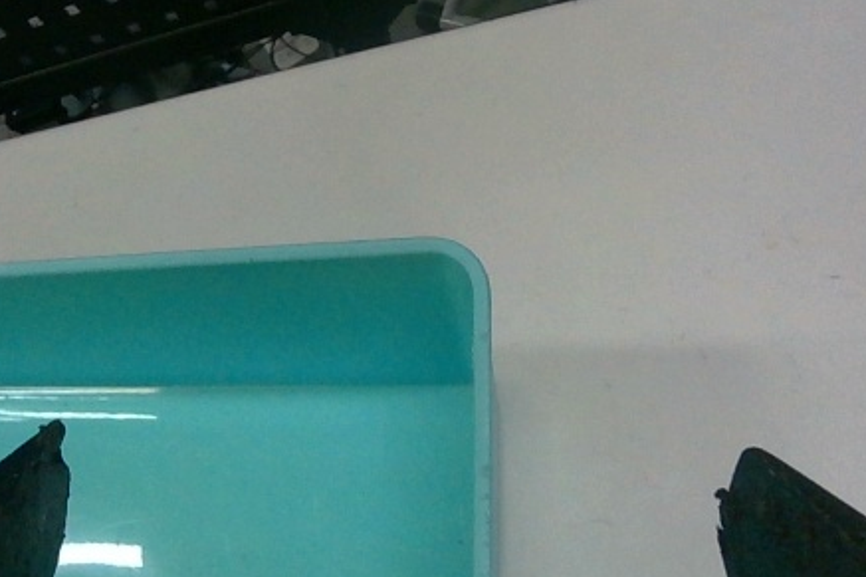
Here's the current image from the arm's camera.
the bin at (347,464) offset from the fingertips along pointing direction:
13 centimeters.
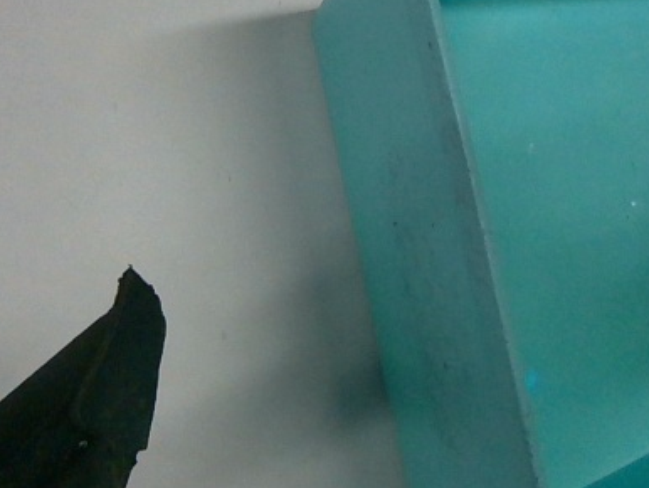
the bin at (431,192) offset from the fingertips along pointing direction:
8 centimeters.
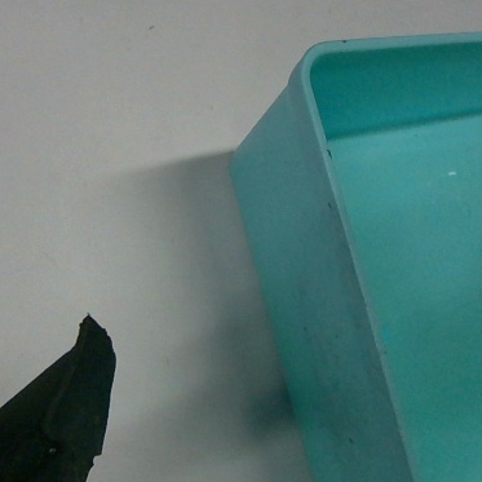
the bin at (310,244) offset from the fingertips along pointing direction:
9 centimeters.
